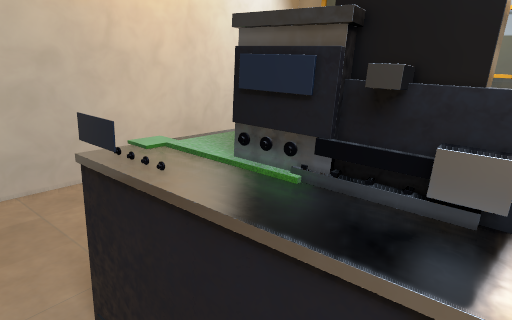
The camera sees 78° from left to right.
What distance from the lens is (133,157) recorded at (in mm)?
1322

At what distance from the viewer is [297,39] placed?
3.659ft

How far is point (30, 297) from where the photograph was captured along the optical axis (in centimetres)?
181.2

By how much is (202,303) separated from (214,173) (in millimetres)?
458

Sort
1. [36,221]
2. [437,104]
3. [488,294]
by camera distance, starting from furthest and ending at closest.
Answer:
[36,221] → [437,104] → [488,294]

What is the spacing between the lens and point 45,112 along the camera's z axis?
3.134 meters

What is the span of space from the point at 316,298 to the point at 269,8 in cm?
565.2

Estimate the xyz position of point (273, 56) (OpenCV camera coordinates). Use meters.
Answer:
(0.062, -0.368, 1.133)

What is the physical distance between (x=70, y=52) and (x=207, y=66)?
1.910 m

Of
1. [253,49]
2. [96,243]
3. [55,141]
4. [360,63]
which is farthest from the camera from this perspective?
[55,141]

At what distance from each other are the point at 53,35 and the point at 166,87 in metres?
1.397

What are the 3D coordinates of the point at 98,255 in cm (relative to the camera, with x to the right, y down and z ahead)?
(-72.8, 44.2, 147.5)

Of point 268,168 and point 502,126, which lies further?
point 268,168

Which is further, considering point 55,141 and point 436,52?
point 55,141

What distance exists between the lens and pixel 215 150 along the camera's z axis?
1.479m

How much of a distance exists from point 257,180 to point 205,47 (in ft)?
12.738

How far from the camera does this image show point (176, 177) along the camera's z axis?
45.67 inches

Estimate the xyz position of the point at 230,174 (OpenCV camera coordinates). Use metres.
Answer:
(-0.098, 0.056, 1.230)

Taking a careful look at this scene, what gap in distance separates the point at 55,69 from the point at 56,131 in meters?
0.613

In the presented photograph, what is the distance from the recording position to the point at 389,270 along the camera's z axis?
0.671m

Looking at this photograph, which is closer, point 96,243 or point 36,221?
point 96,243

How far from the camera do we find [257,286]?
88.7cm

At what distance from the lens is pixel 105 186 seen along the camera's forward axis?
1316 mm
